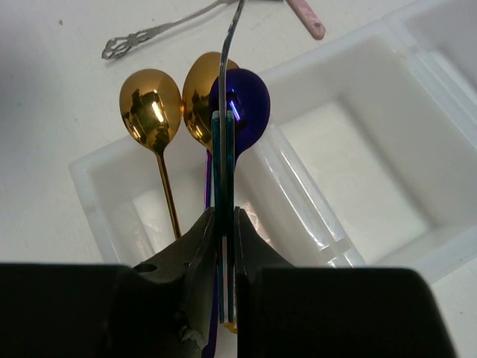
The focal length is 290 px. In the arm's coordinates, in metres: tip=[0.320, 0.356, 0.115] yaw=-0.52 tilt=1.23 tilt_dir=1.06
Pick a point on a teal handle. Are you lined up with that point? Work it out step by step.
Teal handle: at (229, 171)
Spot straight below the gripper: (226, 215)
Error right in the image ≈ 0.002 m
Error up in the image ≈ 0.012 m
Image right, in the arm's axes = (cos(yaw), sin(yaw)) = (cos(-0.52), sin(-0.52)) = (0.868, -0.497)
Image up, in the arm's axes = (-sin(yaw), cos(yaw)) = (0.497, 0.868)
Move = error right × image right + error up × image up = 0.002 × (0.868, -0.497) + 0.012 × (0.497, 0.868) = (0.008, 0.009) m
Target = tip + move = (0.320, 0.356) + (0.008, 0.009) = (0.328, 0.365) m
Length of the move = √(0.008² + 0.009²) = 0.012 m
Lined up (within 0.02 m)? 0.012 < 0.02, so yes
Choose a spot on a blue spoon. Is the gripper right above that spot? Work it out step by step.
Blue spoon: at (250, 104)
Spot straight below the gripper: (226, 215)
Error right in the image ≈ 0.012 m
Error up in the image ≈ 0.071 m
Image right, in the arm's axes = (cos(yaw), sin(yaw)) = (cos(-0.52), sin(-0.52)) = (0.868, -0.497)
Image up, in the arm's axes = (-sin(yaw), cos(yaw)) = (0.497, 0.868)
Move = error right × image right + error up × image up = 0.012 × (0.868, -0.497) + 0.071 × (0.497, 0.868) = (0.046, 0.056) m
Target = tip + move = (0.320, 0.356) + (0.046, 0.056) = (0.366, 0.412) m
Length of the move = √(0.046² + 0.056²) = 0.072 m
Lined up (within 0.02 m)? 0.072 ≥ 0.02, so no
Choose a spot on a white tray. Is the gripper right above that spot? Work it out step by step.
White tray: at (298, 201)
Spot straight below the gripper: (226, 215)
Error right in the image ≈ 0.041 m
Error up in the image ≈ 0.014 m
Image right, in the arm's axes = (cos(yaw), sin(yaw)) = (cos(-0.52), sin(-0.52)) = (0.868, -0.497)
Image up, in the arm's axes = (-sin(yaw), cos(yaw)) = (0.497, 0.868)
Move = error right × image right + error up × image up = 0.041 × (0.868, -0.497) + 0.014 × (0.497, 0.868) = (0.043, -0.008) m
Target = tip + move = (0.320, 0.356) + (0.043, -0.008) = (0.363, 0.348) m
Length of the move = √(0.043² + (-0.008)²) = 0.044 m
Lined up (within 0.02 m)? 0.044 ≥ 0.02, so no
